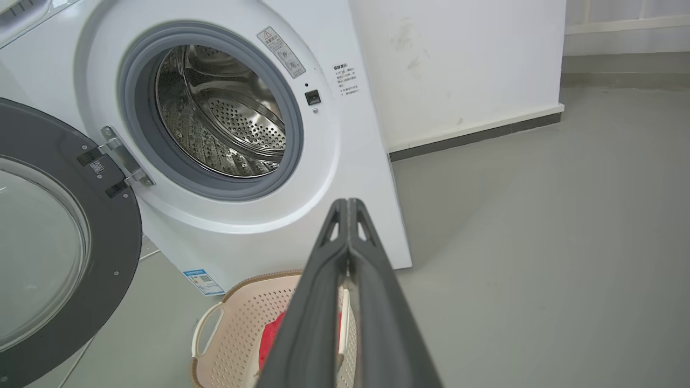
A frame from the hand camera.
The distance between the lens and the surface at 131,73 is 17.6 in.
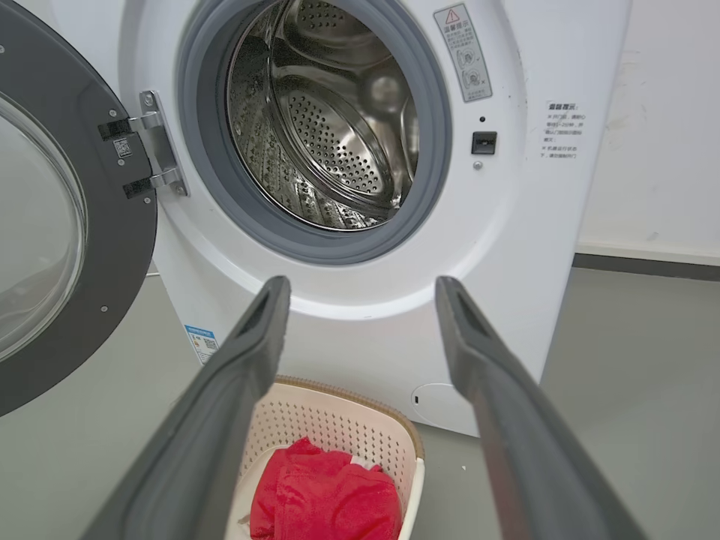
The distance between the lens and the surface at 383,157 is 31.3 in.
